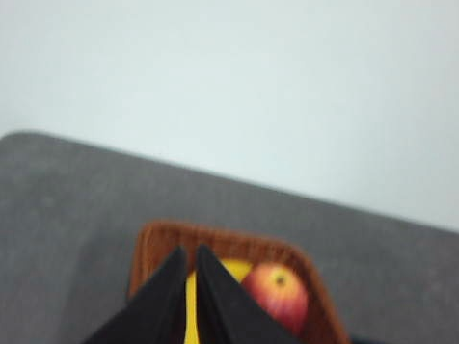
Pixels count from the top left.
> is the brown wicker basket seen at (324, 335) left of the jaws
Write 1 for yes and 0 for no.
0
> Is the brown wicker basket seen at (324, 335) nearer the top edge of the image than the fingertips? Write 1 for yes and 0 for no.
0
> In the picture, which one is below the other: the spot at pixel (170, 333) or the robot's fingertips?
the spot at pixel (170, 333)
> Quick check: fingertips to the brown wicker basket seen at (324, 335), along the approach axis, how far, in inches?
8.2 inches
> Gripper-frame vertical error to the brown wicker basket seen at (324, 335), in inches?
8.7 inches down
